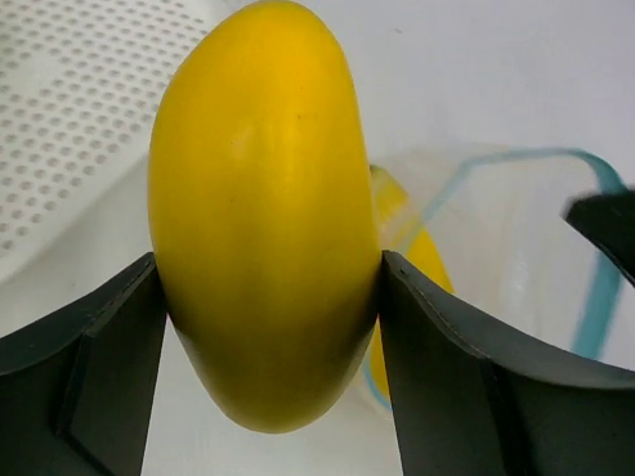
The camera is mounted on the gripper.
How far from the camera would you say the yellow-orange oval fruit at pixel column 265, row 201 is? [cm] 10.4 cm.
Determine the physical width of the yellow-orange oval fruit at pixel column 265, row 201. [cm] 5.3 cm
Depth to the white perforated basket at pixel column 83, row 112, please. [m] Its depth is about 0.366 m.
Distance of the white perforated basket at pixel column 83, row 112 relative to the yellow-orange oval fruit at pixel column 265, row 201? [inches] I get 11.9 in.
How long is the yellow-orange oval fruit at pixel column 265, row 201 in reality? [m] Around 0.104 m, longest side.
